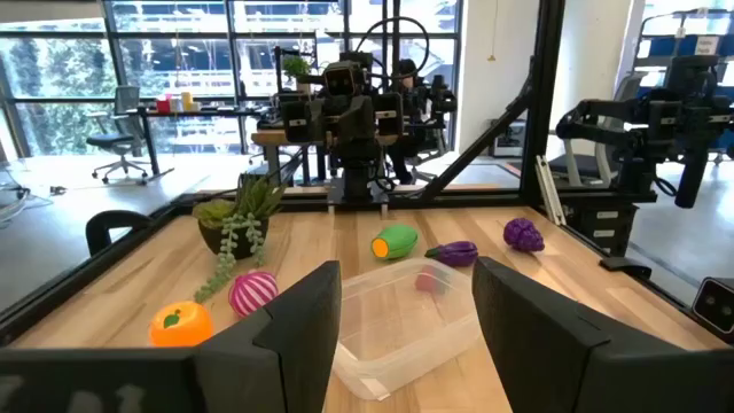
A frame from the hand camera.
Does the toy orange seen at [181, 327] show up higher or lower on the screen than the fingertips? Lower.
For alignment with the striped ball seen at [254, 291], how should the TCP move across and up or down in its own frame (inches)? Left: 5.4 inches, down: 6.4 inches.
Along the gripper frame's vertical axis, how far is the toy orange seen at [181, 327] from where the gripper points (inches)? Down: 6.3 inches.
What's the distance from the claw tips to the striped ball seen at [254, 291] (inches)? Approx. 12.9 inches.
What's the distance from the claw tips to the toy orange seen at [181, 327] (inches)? Approx. 11.9 inches.
